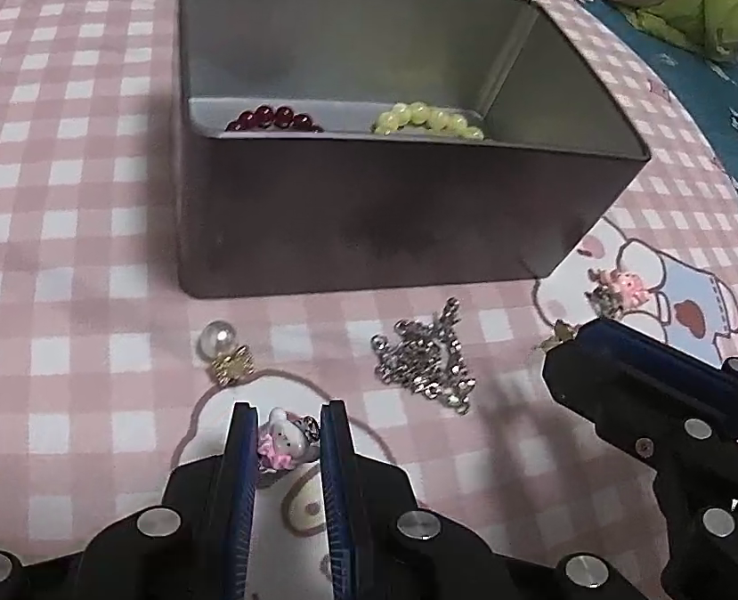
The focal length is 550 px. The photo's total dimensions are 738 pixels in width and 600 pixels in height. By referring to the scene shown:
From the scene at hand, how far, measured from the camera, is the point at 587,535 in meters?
0.16

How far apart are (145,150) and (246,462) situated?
5.51 inches

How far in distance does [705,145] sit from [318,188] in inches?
13.20

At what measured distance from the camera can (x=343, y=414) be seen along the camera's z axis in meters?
0.12

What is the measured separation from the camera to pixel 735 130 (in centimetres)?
108.5

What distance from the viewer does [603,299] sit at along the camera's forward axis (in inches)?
8.36

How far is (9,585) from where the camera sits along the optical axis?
0.188 ft

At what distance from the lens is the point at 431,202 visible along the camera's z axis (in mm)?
150

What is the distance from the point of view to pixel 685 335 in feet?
0.73

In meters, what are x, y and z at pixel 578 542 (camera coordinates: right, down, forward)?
(0.071, 0.079, 0.160)

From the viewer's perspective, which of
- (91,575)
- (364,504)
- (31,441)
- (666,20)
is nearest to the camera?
(91,575)

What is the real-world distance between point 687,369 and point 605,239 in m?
0.12

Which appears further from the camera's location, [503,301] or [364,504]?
[503,301]

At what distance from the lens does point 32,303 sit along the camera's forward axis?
14.7 centimetres

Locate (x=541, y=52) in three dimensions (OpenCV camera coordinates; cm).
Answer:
(7.4, -10.0, 20.4)

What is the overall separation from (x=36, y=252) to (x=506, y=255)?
6.25 inches

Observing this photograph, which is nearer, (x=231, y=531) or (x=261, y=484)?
(x=231, y=531)

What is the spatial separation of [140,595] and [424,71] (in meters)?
0.22

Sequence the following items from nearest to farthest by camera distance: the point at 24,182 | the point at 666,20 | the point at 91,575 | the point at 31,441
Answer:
the point at 91,575
the point at 31,441
the point at 24,182
the point at 666,20

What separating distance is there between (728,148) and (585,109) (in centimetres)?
113.2

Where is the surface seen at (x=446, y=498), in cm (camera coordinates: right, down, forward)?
(2.4, 5.9, 15.6)

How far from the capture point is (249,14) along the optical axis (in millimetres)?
178

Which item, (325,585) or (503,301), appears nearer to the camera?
(325,585)
